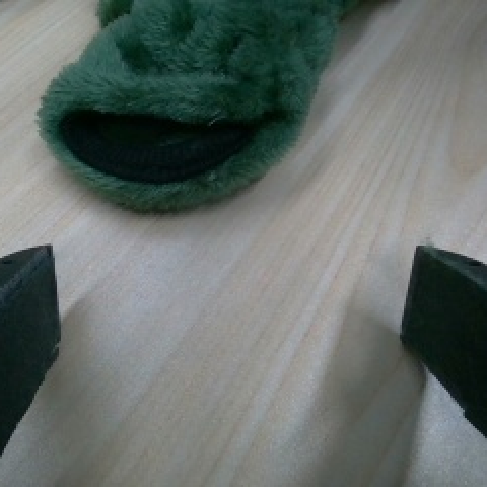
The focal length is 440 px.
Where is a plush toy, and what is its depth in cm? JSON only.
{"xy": [175, 106], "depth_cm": 10.7}
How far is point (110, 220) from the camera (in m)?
0.119
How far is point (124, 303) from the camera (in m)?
0.108
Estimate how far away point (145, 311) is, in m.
0.107
